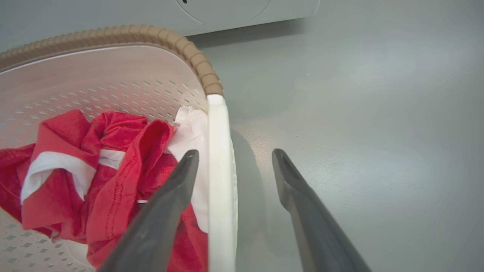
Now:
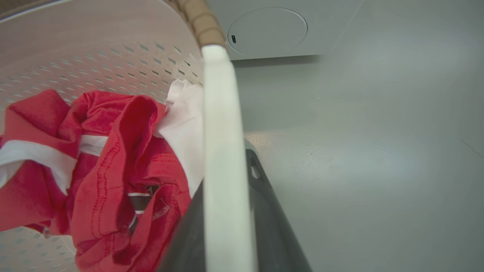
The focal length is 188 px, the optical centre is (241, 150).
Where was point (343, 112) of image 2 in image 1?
[336, 152]
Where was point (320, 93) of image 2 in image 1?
[309, 131]
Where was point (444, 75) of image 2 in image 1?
[441, 109]
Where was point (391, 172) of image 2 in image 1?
[397, 220]
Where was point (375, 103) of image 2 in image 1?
[370, 141]
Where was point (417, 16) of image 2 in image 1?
[405, 48]
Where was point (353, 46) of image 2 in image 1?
[341, 80]
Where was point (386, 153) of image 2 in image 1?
[388, 199]
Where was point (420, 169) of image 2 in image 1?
[428, 216]
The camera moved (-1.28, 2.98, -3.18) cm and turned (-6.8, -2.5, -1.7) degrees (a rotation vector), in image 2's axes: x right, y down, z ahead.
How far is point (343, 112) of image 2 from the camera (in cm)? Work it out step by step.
In image 1: (336, 152)
Lens distortion: small
Without the rotation = (336, 152) rotated by (6.8, 2.5, 1.7) degrees = (347, 132)
Shift in y = 132 - 112 = 20 px
Pixels from centre = 132 - 150 = -18 px
Depth = (focal length * move down - pixels from centre * move ahead) / shift = (188 * 2.98 - (-18) * (-3.18)) / 20 = (560.24 - 57.24) / 20 = 503 / 20 = 25.1 cm
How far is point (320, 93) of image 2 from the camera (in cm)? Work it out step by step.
In image 1: (309, 131)
Lens distortion: small
Without the rotation = (309, 131) rotated by (6.8, 2.5, 1.7) degrees = (321, 110)
Shift in y = 110 - 93 = 17 px
Pixels from centre = 110 - 150 = -40 px
Depth = (focal length * move down - pixels from centre * move ahead) / shift = (188 * 2.98 - (-40) * (-3.18)) / 17 = (560.24 - 127.2) / 17 = 433.04 / 17 = 25.5 cm
